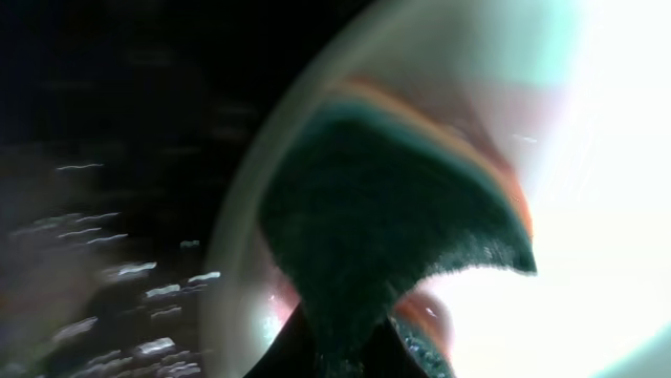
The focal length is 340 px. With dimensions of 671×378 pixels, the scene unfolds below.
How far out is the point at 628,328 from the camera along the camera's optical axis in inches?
5.52

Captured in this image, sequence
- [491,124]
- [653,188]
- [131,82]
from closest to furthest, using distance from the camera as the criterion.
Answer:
[131,82], [491,124], [653,188]

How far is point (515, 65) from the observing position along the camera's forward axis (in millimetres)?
85

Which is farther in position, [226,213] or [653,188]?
[653,188]

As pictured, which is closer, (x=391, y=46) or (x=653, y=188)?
(x=391, y=46)

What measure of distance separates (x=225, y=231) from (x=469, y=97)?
0.07 meters

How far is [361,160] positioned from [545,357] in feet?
0.39

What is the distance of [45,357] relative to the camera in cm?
9.2

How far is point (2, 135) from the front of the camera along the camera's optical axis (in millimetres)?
68

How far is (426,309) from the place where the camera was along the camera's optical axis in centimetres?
11.1

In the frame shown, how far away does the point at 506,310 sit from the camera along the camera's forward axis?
0.12 m

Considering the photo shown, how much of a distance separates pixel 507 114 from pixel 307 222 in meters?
0.06

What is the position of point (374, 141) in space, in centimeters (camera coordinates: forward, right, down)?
(8.7, 0.9, -1.2)

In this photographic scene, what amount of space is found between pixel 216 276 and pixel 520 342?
0.372 ft

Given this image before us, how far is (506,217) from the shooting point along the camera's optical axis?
103 millimetres

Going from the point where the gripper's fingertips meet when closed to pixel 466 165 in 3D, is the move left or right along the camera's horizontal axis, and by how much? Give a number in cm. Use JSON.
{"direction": "right", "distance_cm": 3.6}

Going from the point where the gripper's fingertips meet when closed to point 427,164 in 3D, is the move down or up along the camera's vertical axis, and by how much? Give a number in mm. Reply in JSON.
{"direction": "up", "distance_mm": 41}

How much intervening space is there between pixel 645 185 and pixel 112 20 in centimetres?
15.5

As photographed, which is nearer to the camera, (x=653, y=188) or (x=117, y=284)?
(x=117, y=284)

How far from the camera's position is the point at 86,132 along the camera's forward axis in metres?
0.07

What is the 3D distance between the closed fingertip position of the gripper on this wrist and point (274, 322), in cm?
1.9

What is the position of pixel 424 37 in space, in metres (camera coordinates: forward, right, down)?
(0.080, 0.020, -0.036)

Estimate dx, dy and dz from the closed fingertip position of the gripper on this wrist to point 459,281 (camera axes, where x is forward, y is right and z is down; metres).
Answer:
(0.013, 0.040, -0.004)

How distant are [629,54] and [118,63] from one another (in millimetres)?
126

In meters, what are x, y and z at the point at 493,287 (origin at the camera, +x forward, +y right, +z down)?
(0.113, 0.052, 0.032)

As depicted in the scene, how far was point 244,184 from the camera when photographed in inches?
3.35

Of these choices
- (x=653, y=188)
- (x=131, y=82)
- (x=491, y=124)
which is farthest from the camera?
(x=653, y=188)
